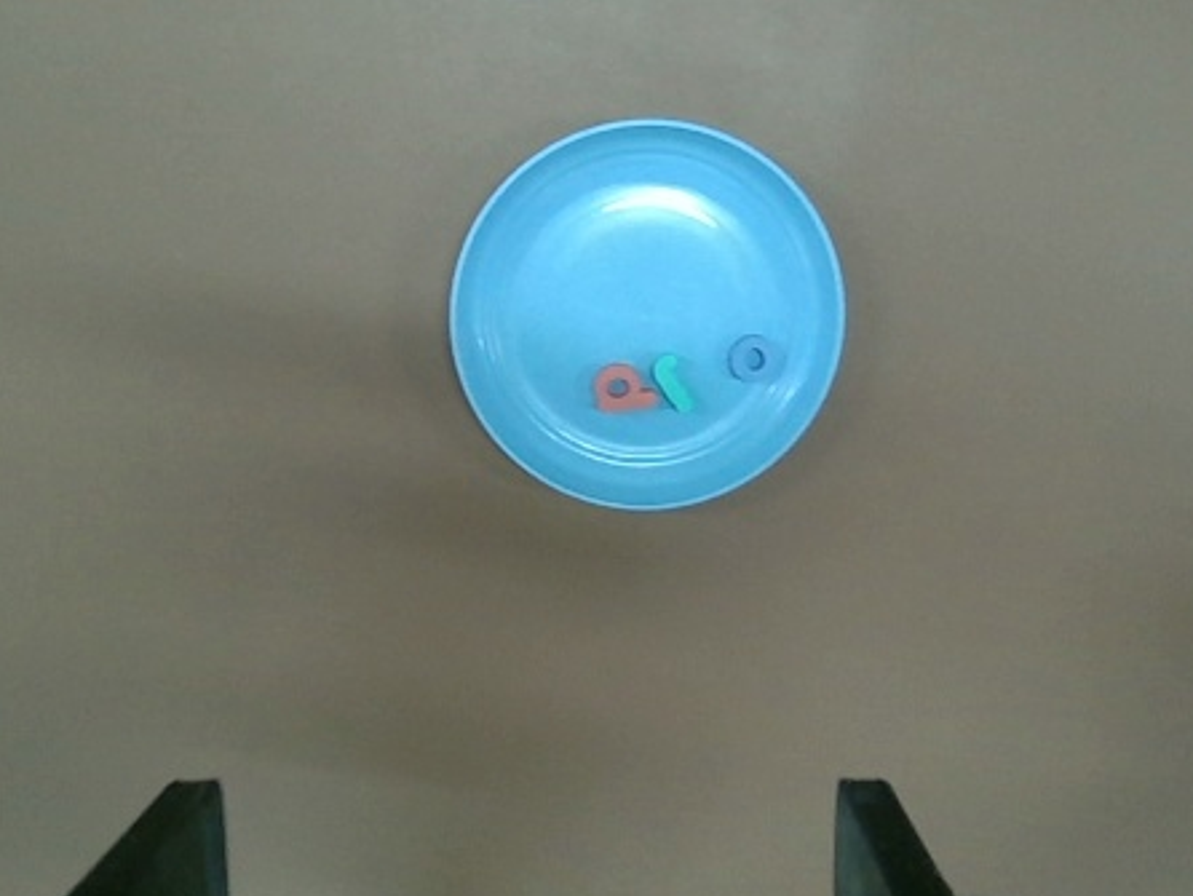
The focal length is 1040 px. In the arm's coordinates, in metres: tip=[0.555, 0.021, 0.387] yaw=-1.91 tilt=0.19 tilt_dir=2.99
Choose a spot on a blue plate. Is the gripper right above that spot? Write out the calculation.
Blue plate: pixel (648, 306)
Where the gripper would land: (552, 327)
Offset right in the image ≈ 0.051 m
Offset up in the image ≈ 0.009 m
Image right, in the arm's axes = (cos(yaw), sin(yaw)) = (cos(-1.91), sin(-1.91)) = (-0.333, -0.943)
Image up, in the arm's axes = (-sin(yaw), cos(yaw)) = (0.943, -0.333)
Move = offset right × image right + offset up × image up = 0.051 × (-0.333, -0.943) + 0.009 × (0.943, -0.333) = (-0.008, -0.051) m
New position = tip + move = (0.555, 0.021) + (-0.008, -0.051) = (0.547, -0.030) m
Length of the move = √((-0.008)² + (-0.051)²) = 0.052 m
Lined up (within 0.02 m)? 0.052 ≥ 0.02, so no
